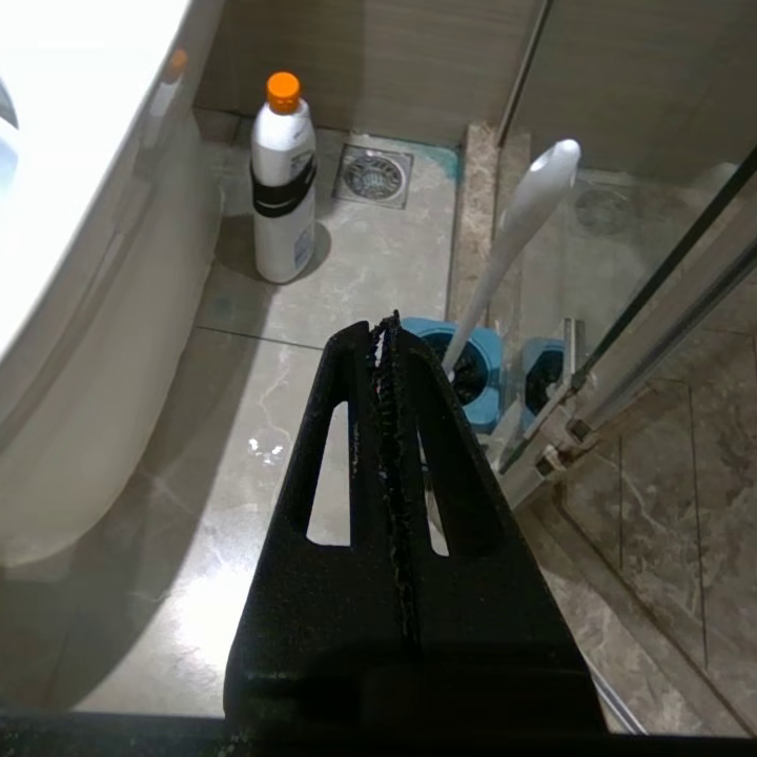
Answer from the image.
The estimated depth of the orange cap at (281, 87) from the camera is 64 cm.
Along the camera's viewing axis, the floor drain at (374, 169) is 96 cm out.
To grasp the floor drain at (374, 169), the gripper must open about 10 cm.
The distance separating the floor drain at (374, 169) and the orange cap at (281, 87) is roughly 34 cm.
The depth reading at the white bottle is 67 cm.
